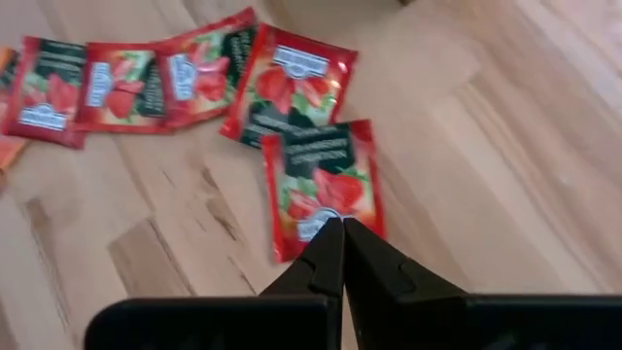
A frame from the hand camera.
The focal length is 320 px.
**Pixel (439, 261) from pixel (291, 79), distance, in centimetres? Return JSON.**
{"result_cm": 14}

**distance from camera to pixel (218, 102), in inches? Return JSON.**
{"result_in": 8}

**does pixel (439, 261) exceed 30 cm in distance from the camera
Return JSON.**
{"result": false}

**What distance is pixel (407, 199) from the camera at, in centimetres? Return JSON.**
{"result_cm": 18}

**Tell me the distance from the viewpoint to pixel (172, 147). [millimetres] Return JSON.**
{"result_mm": 209}

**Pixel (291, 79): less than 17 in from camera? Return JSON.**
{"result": true}

